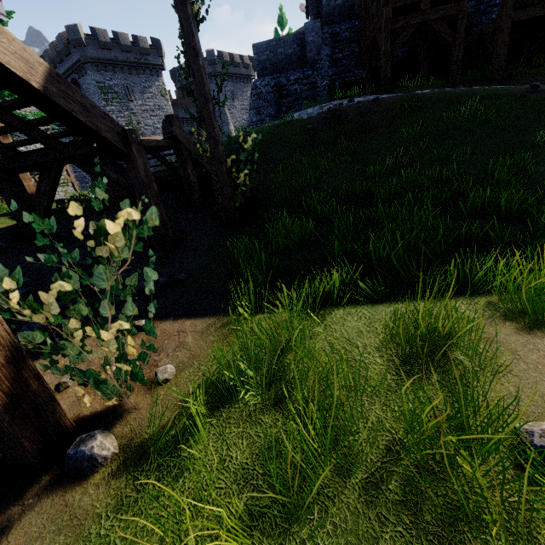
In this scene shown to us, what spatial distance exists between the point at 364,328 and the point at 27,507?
2927mm

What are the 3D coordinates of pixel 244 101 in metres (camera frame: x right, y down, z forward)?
(-5.14, -31.74, 50.66)

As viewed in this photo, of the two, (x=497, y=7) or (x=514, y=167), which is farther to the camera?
(x=497, y=7)

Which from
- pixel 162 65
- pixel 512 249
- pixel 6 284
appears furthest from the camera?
pixel 162 65

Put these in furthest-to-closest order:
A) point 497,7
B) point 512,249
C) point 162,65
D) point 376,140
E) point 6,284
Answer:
point 162,65 → point 497,7 → point 376,140 → point 512,249 → point 6,284

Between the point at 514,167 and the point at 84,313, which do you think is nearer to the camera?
the point at 84,313

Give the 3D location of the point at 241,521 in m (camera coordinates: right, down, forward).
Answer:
(-0.17, 1.39, 1.52)

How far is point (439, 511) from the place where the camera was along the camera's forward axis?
1.42 meters

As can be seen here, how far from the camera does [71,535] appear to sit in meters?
1.60

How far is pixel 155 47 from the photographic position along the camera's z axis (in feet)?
119

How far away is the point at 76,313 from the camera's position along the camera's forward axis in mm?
2164

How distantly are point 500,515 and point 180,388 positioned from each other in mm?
2287

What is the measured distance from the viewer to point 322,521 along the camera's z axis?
1460 millimetres

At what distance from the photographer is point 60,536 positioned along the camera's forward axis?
1605 mm

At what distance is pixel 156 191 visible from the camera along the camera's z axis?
6.06 meters

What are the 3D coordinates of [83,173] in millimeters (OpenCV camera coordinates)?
(-22994, -12094, 33219)

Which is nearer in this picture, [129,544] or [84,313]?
[129,544]

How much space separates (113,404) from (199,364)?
0.80m

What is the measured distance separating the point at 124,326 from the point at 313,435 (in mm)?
1637

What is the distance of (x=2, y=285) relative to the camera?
1902 millimetres

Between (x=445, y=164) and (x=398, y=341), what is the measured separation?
7381 mm

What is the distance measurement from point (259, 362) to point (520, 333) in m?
2.36

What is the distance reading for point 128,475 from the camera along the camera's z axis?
1.86 meters
